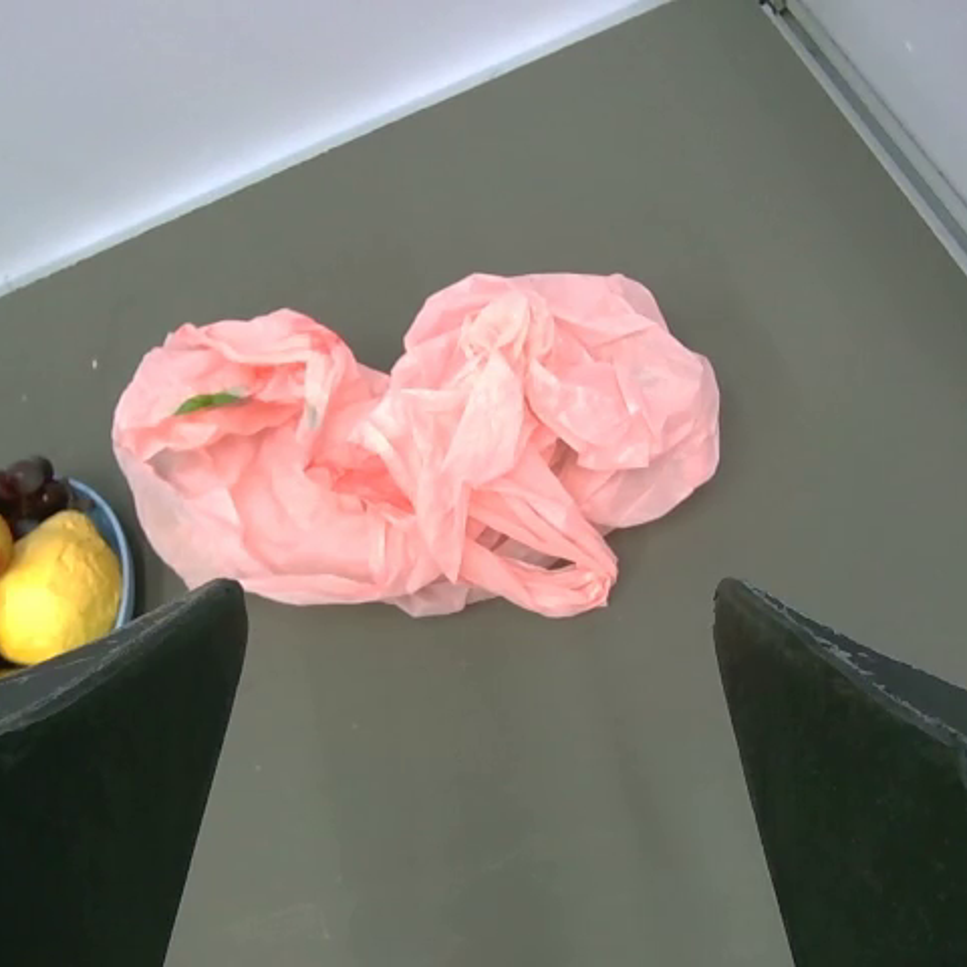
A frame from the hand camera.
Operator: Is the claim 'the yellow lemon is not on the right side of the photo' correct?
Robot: yes
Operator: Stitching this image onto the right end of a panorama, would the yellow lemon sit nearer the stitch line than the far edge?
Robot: yes
